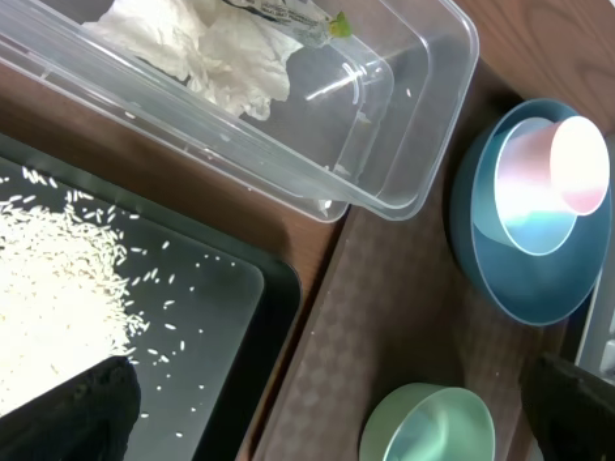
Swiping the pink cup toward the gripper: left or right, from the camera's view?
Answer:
left
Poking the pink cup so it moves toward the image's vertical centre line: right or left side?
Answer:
right
